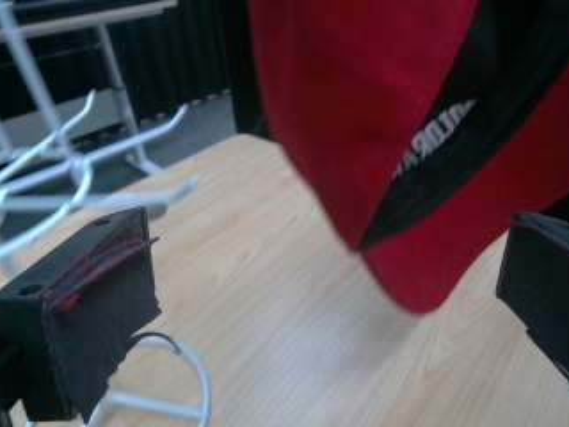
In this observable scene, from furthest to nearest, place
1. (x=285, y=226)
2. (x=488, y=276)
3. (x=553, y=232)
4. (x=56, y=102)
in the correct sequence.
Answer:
(x=56, y=102), (x=285, y=226), (x=488, y=276), (x=553, y=232)

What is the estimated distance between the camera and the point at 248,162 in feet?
2.015

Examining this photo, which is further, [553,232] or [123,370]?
[123,370]

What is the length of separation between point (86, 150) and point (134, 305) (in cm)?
223.7

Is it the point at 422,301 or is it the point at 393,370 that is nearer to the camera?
the point at 422,301

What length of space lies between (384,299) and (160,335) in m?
0.211

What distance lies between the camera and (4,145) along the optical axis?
1485 mm

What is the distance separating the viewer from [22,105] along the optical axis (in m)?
1.769

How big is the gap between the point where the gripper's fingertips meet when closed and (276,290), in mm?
286

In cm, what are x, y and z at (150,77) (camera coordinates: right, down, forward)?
(-77.8, -79.0, 224.6)

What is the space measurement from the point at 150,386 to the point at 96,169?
6.032ft

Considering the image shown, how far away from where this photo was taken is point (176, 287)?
40.3 cm

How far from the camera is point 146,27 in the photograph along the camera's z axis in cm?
212.1

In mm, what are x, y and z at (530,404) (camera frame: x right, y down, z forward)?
(183, 142, 281)

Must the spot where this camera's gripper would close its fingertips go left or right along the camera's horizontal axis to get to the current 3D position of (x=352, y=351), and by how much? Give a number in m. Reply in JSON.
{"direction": "right", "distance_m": 0.047}

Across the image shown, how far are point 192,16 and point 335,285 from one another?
234.4cm

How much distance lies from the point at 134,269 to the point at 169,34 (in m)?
2.467

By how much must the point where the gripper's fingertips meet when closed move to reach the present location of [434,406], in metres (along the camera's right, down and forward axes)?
(0.101, 0.137, 0.171)

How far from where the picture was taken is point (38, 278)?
0.063 m

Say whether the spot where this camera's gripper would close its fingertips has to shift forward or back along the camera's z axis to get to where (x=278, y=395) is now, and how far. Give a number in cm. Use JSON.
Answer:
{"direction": "forward", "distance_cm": 18.6}

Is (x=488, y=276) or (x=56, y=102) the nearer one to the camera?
(x=488, y=276)

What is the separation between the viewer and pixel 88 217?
518 millimetres

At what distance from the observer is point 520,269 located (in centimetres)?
8.5

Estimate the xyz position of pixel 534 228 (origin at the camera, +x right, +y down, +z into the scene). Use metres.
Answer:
(0.053, 0.003, 0.081)

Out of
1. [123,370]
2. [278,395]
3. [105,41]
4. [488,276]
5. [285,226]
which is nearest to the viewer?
[278,395]

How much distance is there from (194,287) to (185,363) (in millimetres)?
90

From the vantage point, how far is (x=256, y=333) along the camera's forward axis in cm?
34.8
